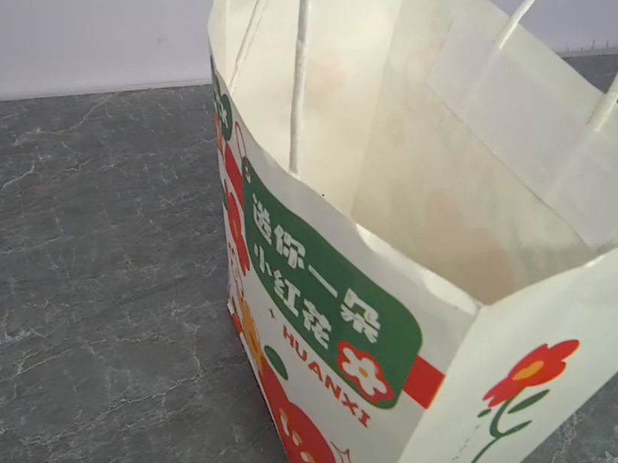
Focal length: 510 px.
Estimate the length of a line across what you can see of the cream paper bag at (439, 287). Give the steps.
Real span ≈ 22.1 cm
Endpoints: (211, 54), (567, 418)
Span in the image = √((567 − 211)² + (418 − 54)²) = 509 px
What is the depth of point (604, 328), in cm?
18.1
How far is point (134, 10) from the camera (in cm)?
60.8
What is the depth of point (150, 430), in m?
0.38
